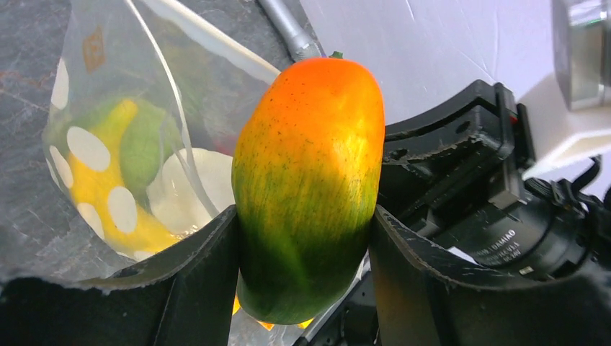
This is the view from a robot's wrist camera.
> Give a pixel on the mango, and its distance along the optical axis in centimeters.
(x=310, y=173), 10.7 cm
